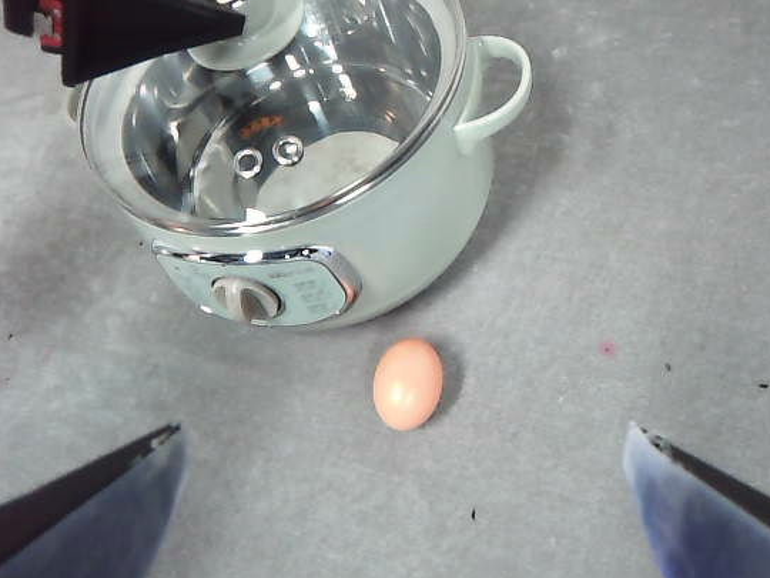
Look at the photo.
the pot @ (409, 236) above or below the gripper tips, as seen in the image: above
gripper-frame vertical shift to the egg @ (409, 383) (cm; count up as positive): -10
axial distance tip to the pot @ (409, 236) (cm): 25
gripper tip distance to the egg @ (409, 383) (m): 0.25
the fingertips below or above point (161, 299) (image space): below
